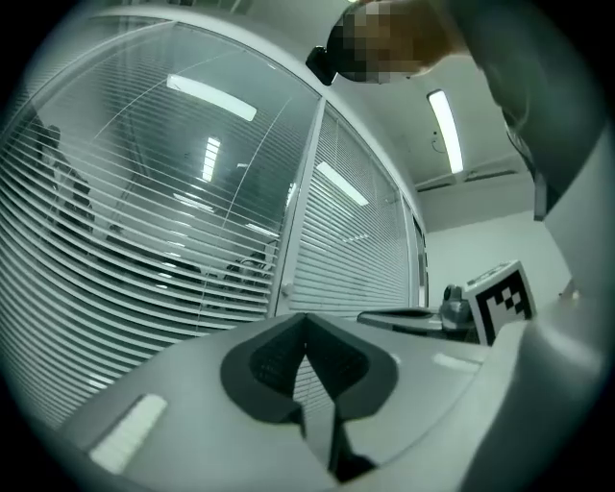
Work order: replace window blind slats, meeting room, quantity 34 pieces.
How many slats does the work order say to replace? 34 pieces
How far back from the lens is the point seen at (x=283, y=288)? 361 millimetres.
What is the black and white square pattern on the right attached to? The pattern is on the face of a pale box-like block.
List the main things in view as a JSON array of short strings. ["gripper jaws", "window blinds", "glass panels", "ceiling lights", "person", "black and white marker"]
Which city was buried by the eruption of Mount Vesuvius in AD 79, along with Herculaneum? Pompeii
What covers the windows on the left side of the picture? Horizontal slatted blinds cover the windows on the left.
